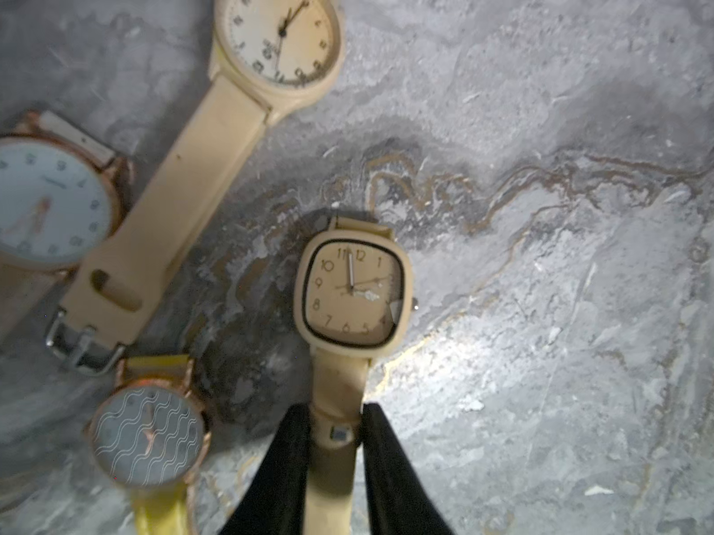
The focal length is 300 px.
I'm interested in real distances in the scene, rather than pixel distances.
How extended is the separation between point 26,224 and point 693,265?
0.234 meters

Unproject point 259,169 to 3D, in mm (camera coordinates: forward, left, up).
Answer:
(86, 29, 28)

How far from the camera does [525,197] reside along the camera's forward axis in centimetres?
11.1

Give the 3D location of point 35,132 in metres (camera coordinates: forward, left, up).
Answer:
(0.066, 0.078, 0.031)

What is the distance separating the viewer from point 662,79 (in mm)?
116

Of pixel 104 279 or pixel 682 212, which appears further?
pixel 682 212

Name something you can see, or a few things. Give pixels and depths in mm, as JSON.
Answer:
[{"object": "rounded-square dial", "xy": [353, 292], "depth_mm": 89}]

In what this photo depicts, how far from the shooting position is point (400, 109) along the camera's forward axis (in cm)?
9.4

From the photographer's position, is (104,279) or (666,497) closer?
(104,279)

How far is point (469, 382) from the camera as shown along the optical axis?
0.390 feet

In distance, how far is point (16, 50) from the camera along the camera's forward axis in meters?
0.067

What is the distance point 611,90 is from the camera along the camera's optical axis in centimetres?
11.1

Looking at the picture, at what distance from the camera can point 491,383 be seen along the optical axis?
12.2 centimetres

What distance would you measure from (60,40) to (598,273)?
18.8 centimetres

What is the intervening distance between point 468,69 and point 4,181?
0.131m

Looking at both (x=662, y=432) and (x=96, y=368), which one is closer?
(x=96, y=368)

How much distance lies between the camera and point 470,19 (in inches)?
3.71

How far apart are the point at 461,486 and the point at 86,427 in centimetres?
13.5
